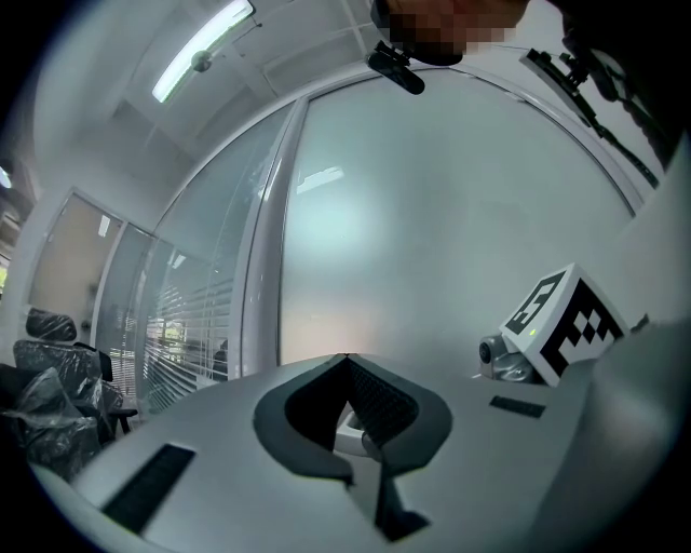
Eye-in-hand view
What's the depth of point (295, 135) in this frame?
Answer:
I'd say 45cm.
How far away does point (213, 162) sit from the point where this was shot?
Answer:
Estimated at 83cm.
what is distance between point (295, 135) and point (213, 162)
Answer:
Estimated: 93cm.
